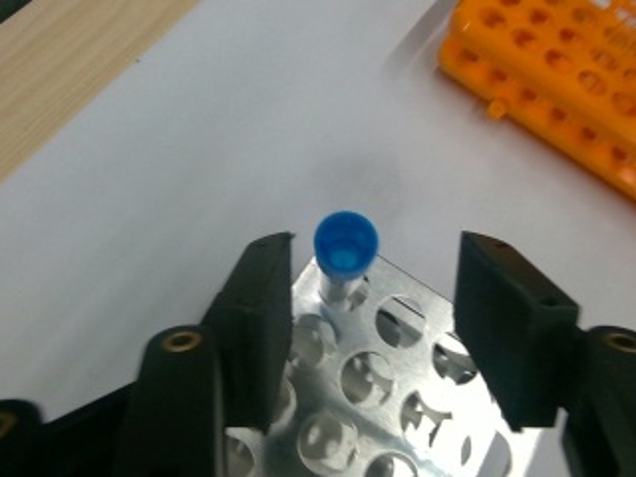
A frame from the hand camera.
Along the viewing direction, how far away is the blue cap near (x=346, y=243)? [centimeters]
approx. 10.8cm

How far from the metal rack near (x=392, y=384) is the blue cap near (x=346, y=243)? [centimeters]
approx. 6.3cm

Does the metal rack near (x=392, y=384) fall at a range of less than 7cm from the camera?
no

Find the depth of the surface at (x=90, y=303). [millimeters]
approx. 214mm

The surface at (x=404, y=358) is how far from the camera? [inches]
approx. 5.8in

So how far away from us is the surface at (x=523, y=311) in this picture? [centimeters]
approx. 7.2cm

